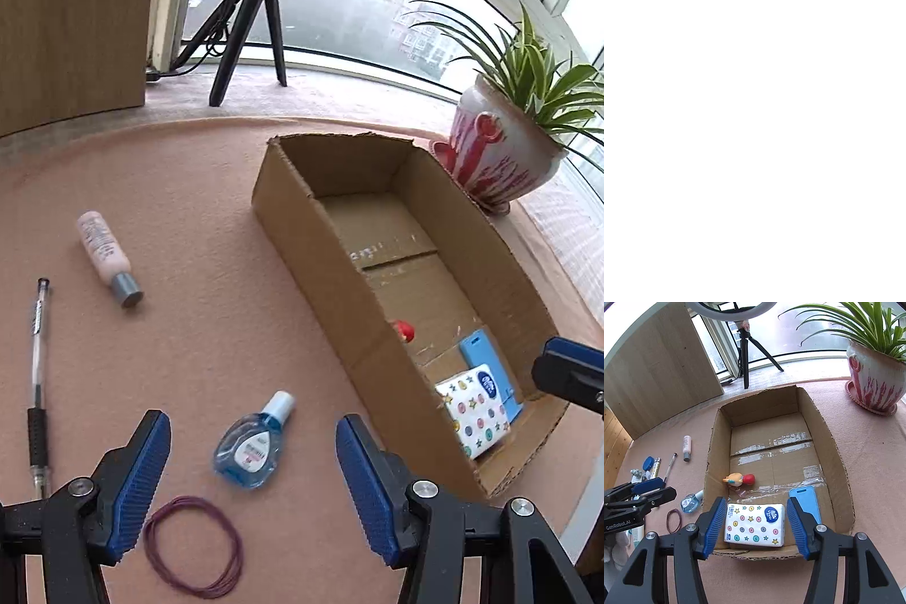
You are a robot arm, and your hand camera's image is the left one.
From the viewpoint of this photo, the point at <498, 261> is 10.8 inches away.
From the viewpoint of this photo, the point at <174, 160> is 10.8 inches away.
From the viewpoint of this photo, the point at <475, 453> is 7.3 inches away.
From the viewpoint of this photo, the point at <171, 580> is 4.9 inches away.
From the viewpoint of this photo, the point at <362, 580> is 6.1 inches away.
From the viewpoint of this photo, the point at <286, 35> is 18.3 inches away.
